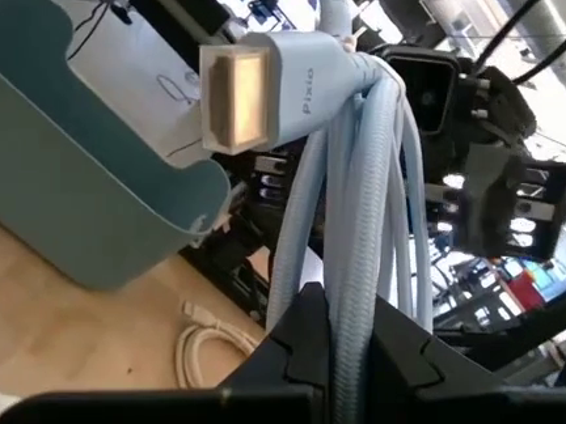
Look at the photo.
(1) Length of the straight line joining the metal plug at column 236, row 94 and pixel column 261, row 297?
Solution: approx. 0.513 m
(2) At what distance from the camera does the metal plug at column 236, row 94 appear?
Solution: approx. 0.083 m
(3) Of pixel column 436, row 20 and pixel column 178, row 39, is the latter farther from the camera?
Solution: nope
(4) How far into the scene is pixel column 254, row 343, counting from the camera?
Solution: approx. 0.520 m
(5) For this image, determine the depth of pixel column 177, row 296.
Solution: approx. 0.480 m
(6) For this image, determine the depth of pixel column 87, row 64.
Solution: approx. 2.580 m
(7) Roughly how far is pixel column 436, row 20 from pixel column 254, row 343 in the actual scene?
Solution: approx. 4.607 m
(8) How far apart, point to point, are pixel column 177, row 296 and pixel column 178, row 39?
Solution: approx. 0.524 m
